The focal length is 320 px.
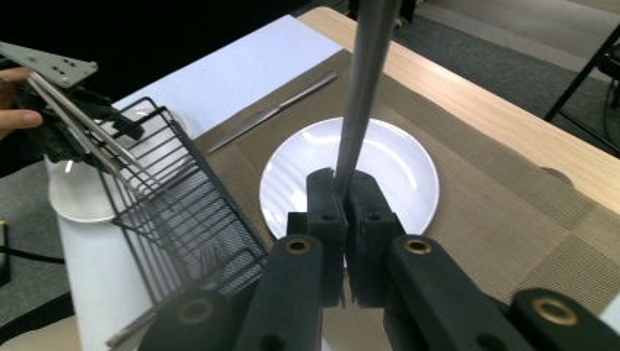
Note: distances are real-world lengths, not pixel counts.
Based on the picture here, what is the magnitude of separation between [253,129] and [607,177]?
435 mm

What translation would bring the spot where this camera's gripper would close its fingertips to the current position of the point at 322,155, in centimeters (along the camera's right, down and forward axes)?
(0.9, -3.4, 29.3)

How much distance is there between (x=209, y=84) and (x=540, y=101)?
1.281 metres

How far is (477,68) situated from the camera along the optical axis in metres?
1.394

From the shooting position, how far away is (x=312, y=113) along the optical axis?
1.517 feet

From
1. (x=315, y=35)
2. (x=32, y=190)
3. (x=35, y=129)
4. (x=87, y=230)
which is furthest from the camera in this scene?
(x=32, y=190)

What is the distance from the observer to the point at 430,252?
0.070 meters

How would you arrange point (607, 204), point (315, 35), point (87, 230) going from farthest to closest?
point (315, 35) → point (87, 230) → point (607, 204)

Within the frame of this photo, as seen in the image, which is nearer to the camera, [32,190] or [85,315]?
[85,315]

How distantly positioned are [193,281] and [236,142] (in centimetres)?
19.7

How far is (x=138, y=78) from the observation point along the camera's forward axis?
0.967m

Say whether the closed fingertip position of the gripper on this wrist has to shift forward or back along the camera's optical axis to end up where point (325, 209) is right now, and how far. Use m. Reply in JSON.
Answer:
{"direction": "back", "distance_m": 0.026}

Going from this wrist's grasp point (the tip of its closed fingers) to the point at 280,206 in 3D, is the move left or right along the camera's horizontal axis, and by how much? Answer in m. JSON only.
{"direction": "left", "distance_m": 0.042}

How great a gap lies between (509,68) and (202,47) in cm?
126.2

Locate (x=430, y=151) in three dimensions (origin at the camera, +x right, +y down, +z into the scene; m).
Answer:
(0.150, -0.030, 0.391)

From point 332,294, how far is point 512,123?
0.437 m

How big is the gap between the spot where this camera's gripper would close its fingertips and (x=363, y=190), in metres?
0.018

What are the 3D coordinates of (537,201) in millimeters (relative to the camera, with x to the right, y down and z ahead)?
(242, 27, 333)

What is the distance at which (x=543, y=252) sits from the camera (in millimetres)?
304

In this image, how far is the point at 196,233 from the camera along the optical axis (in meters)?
0.373

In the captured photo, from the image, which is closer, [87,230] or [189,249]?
[189,249]

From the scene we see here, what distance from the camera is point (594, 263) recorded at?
0.291m

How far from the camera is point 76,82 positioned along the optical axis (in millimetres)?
358

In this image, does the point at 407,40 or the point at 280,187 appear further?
the point at 407,40

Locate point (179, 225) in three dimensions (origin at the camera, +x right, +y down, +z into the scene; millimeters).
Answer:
(-153, 59, 375)

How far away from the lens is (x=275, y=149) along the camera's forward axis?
0.434 metres

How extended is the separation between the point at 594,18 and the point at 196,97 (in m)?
1.540
